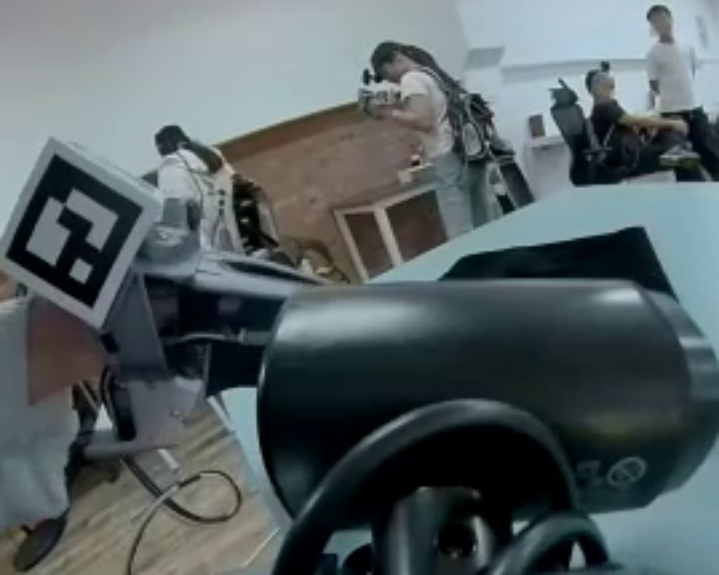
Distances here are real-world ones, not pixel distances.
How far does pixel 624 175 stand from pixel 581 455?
331.3cm

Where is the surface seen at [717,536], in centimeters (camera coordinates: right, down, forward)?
(13.7, 9.4, 9.8)

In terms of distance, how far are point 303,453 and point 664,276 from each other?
1.087 feet

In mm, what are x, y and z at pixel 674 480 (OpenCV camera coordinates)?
(95, 57, 89)

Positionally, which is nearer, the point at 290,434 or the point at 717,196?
the point at 290,434

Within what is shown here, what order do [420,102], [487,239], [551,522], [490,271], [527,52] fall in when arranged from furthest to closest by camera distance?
1. [527,52]
2. [420,102]
3. [487,239]
4. [490,271]
5. [551,522]

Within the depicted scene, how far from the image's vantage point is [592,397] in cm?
9.3

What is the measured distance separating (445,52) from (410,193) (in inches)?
58.57

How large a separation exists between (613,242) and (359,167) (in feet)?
9.671

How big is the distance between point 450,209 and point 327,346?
7.194ft

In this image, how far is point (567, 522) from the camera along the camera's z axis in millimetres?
73

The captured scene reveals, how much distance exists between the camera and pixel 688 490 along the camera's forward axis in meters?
0.123

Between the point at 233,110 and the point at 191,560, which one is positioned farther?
the point at 233,110

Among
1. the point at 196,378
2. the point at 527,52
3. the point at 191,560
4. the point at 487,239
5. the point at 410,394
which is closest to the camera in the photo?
the point at 410,394

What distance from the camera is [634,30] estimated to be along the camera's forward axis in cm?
380.4

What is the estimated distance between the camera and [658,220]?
449 millimetres

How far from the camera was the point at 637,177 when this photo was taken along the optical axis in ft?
8.863

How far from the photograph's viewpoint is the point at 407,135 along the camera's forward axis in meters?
3.285

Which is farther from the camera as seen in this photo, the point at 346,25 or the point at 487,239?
the point at 346,25

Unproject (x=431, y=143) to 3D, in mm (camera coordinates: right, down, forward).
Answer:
(355, -769, 2120)

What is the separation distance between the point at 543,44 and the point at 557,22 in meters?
0.339

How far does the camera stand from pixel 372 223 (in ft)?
10.744

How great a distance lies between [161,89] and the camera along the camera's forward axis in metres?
2.603
